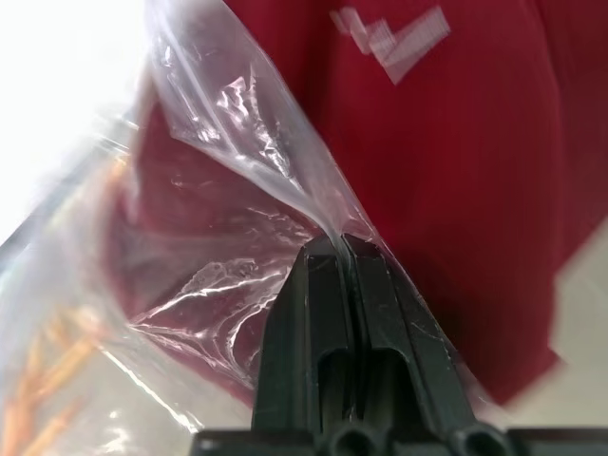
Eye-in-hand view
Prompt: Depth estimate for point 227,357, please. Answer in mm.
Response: Approximately 111 mm

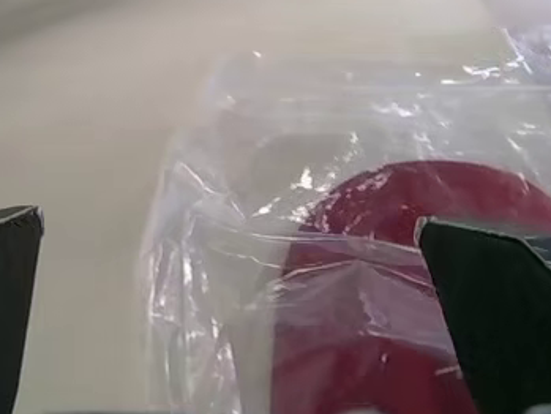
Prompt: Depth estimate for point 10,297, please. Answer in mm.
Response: Approximately 81 mm

